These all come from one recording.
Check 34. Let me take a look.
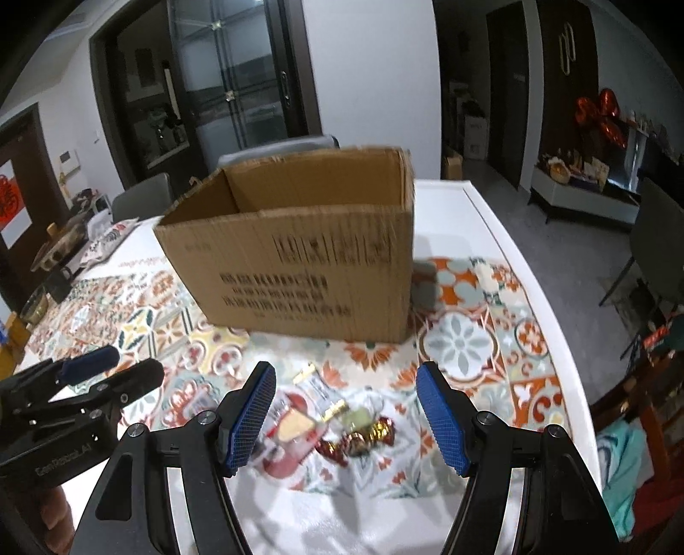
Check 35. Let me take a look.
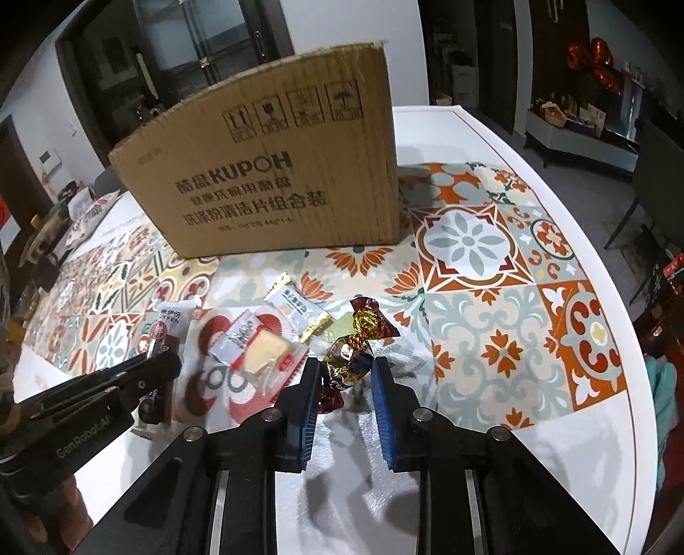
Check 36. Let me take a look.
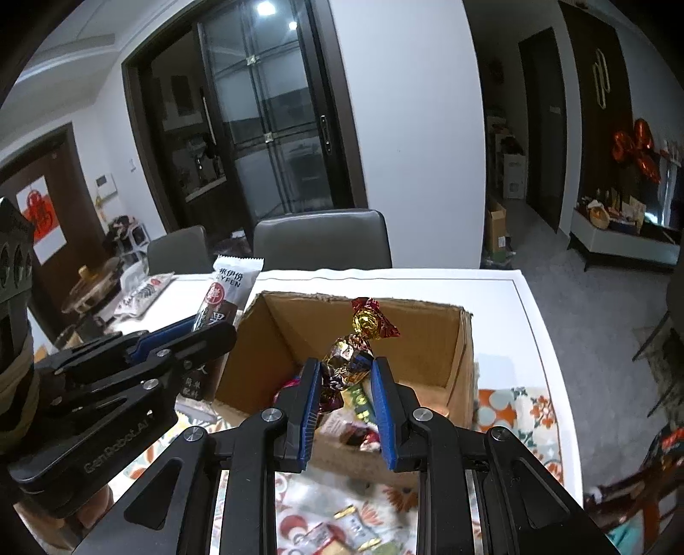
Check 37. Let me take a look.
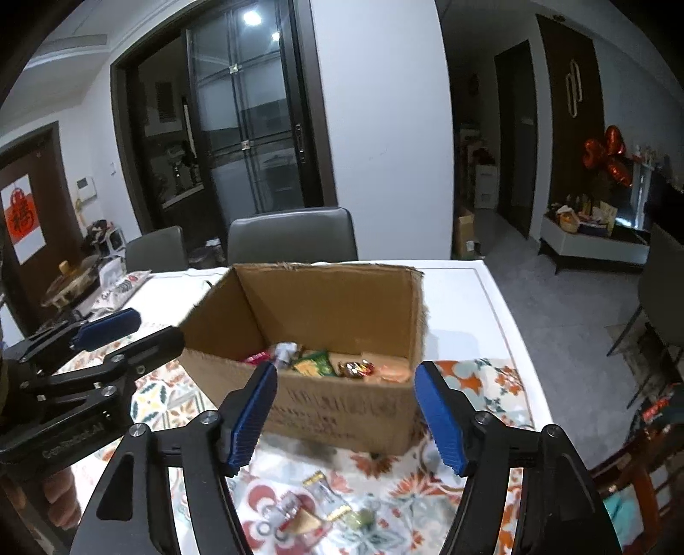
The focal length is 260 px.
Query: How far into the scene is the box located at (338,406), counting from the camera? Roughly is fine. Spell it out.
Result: eighteen centimetres
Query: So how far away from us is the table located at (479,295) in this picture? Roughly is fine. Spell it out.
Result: forty-five centimetres
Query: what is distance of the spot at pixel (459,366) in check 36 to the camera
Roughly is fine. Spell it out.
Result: twenty-three centimetres
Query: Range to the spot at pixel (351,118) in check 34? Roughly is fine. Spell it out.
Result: one hundred seven centimetres
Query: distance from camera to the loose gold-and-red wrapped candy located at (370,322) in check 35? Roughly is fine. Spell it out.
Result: eleven centimetres
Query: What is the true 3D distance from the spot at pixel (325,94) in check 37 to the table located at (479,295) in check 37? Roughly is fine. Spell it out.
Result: one hundred twelve centimetres
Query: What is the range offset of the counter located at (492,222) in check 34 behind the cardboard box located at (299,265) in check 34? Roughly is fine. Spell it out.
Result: twenty centimetres
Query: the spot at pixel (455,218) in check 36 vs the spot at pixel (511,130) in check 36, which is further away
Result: the spot at pixel (511,130) in check 36
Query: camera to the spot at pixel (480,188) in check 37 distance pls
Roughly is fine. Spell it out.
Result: two hundred eighty-two centimetres
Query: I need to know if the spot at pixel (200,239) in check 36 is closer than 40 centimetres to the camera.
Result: no
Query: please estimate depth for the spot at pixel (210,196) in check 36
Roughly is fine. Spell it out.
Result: two hundred five centimetres
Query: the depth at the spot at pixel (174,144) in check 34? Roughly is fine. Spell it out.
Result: two hundred twenty-seven centimetres
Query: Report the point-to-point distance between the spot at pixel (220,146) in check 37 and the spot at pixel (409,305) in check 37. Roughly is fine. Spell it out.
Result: one hundred fifty-five centimetres
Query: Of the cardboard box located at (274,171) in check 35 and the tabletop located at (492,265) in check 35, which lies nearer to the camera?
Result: the cardboard box
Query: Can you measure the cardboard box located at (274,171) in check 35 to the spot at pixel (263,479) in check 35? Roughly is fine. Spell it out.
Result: seventeen centimetres
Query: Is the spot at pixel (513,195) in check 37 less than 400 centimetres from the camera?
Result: yes
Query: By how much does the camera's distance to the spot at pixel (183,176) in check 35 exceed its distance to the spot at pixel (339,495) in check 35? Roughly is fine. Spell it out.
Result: five centimetres
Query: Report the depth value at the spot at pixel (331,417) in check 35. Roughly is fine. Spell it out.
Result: fourteen centimetres
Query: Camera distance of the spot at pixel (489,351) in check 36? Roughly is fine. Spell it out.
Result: thirty-five centimetres
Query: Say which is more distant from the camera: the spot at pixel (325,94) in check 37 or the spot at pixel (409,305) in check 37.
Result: the spot at pixel (325,94) in check 37
